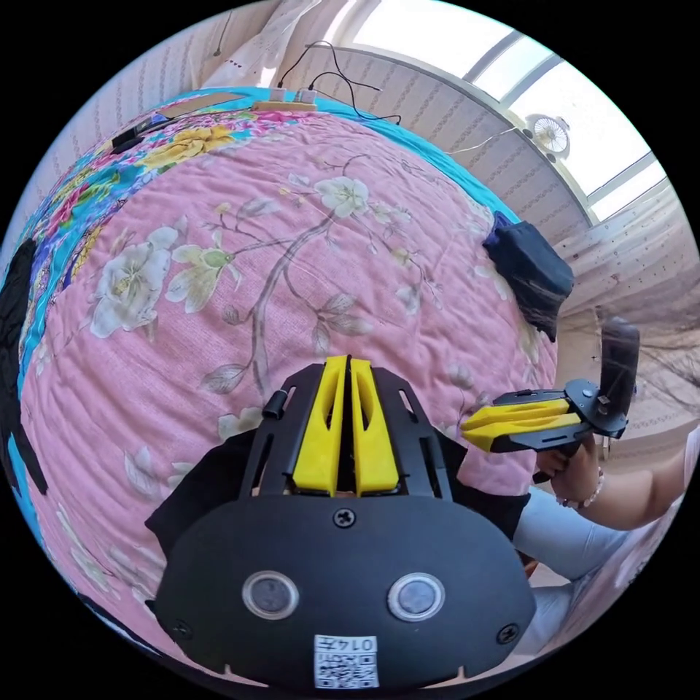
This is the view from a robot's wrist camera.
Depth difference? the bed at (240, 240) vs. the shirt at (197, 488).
about 0.055 meters

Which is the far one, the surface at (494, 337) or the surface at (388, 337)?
the surface at (494, 337)

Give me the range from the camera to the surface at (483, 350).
about 0.247 meters

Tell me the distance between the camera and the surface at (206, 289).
about 0.149 meters

